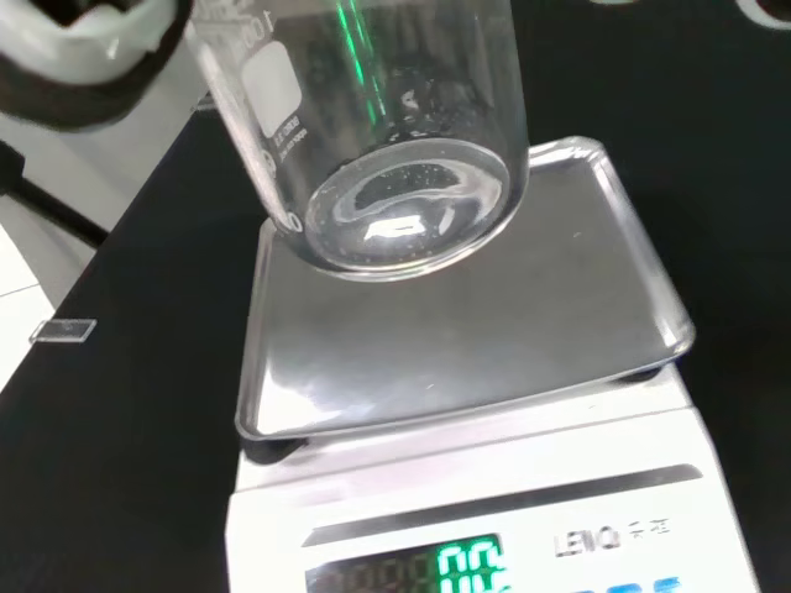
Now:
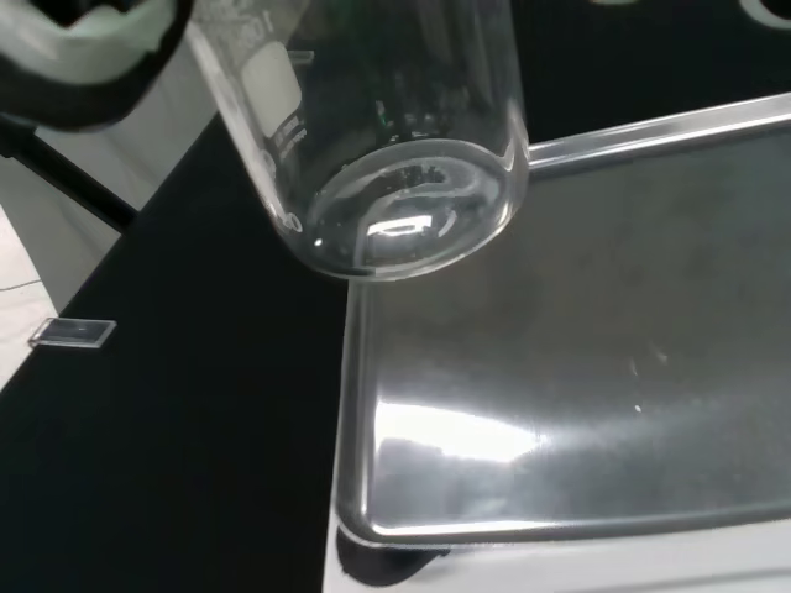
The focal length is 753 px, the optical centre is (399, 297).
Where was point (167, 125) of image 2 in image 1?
[133, 145]
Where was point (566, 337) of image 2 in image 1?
[392, 309]
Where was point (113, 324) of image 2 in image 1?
[94, 322]
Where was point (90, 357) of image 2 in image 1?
[78, 348]
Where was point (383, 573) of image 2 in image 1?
[268, 456]
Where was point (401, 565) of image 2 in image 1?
[279, 450]
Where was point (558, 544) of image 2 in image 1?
[370, 430]
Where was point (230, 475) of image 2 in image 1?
[184, 421]
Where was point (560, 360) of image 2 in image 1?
[386, 324]
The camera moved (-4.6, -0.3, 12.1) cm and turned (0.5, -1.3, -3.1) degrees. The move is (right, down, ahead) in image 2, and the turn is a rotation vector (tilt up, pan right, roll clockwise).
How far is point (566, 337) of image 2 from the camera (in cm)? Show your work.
Same point in image 1: (392, 309)
Lens distortion: small
With the camera's turn undone = (392, 309) rotated by (-0.5, 1.3, 3.1) degrees = (408, 316)
Disparity in x = 408 − 566 = -158 px
Pixels from centre = 408 − 399 = 9 px
Depth = (focal length × move right − pixels from centre × move ahead) ÷ disparity = (753 × (-4.6) − 9 × 12.1) ÷ (-158) = (-3463.8 − 108.9) ÷ (-158) = -3572.7 ÷ (-158) = 22.6 cm
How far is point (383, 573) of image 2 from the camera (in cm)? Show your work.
Same point in image 1: (268, 456)
Lens distortion: small
With the camera's turn undone = (268, 456) rotated by (-0.5, 1.3, 3.1) degrees = (277, 455)
Disparity in y = 455 − 573 = -118 px
Pixels from centre = 455 − 297 = 158 px
Depth = (focal length × move down − pixels from centre × move ahead) ÷ disparity = (753 × (-0.3) − 158 × 12.1) ÷ (-118) = (-225.9 − 1911.8) ÷ (-118) = -2137.7 ÷ (-118) = 18.1 cm
